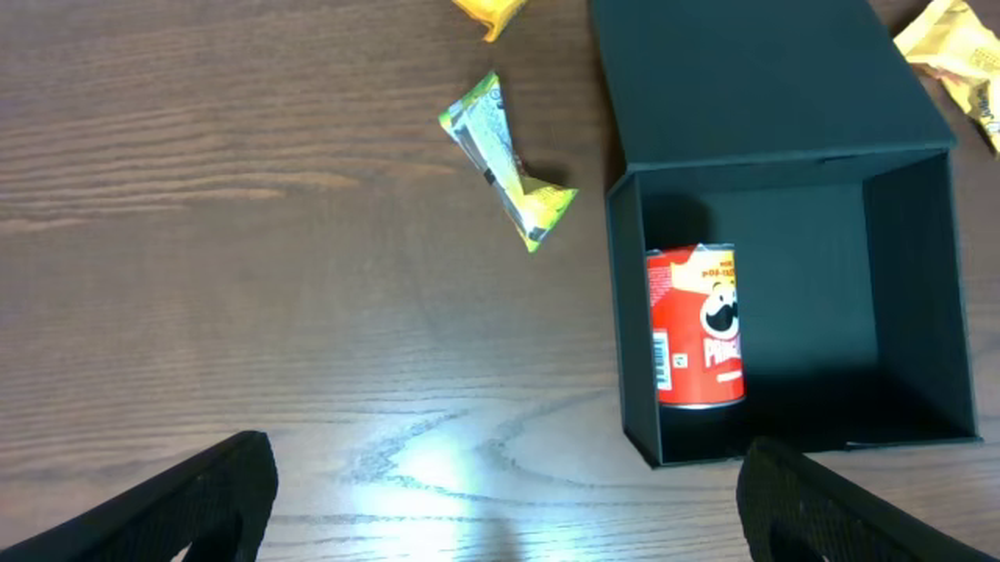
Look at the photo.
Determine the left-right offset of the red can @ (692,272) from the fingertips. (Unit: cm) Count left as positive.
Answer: -11.8
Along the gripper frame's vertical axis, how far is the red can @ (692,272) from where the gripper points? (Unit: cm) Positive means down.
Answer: 6.2
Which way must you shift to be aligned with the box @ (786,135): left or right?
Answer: right
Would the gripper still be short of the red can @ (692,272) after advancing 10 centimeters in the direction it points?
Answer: yes
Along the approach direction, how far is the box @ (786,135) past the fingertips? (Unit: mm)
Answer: 244
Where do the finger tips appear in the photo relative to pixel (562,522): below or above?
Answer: above
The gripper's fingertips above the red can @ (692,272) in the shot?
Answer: no
